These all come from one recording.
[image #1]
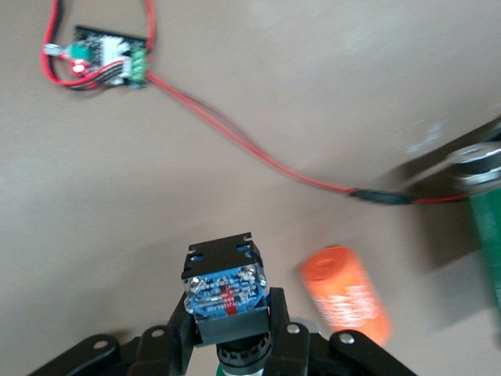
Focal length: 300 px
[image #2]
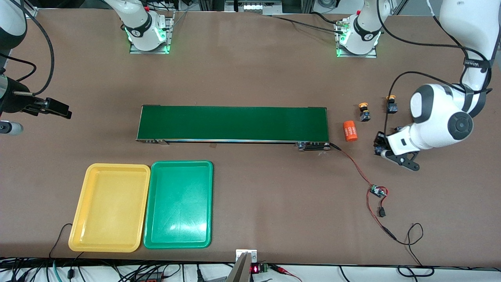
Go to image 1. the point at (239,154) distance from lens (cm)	24.7
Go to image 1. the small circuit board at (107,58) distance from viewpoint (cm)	21.0
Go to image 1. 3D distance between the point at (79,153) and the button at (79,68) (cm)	6.2
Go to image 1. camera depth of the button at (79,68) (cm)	20.8
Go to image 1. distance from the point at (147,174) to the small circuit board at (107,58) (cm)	8.7
